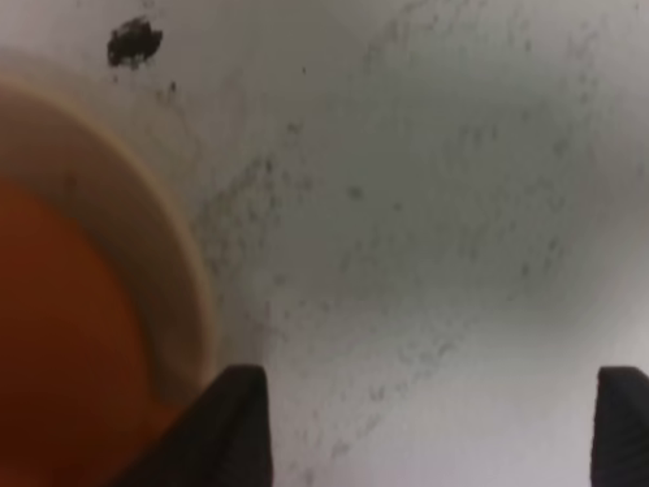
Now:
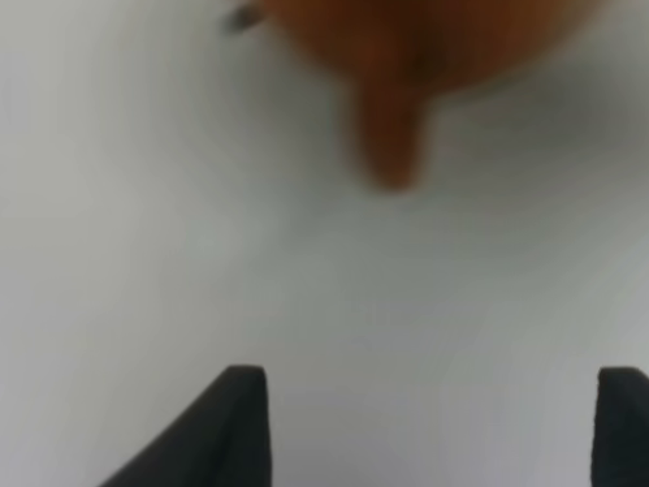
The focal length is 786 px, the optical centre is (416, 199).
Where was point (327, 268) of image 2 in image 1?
out of view
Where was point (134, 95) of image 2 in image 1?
out of view
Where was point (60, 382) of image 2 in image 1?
out of view
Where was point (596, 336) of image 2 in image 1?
out of view
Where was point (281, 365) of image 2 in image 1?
out of view
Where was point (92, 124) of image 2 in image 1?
out of view
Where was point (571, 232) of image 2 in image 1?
out of view
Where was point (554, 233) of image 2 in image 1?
out of view
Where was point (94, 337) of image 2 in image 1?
out of view
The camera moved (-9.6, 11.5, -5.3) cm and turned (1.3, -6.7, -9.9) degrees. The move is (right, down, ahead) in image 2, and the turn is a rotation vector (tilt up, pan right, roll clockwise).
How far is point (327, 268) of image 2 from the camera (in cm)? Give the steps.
Same point in image 1: out of view, so can't triangulate
Estimated depth ≈ 25.3 cm
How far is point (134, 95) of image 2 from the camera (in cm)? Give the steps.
Same point in image 1: out of view, so can't triangulate
Estimated depth ≈ 26.5 cm
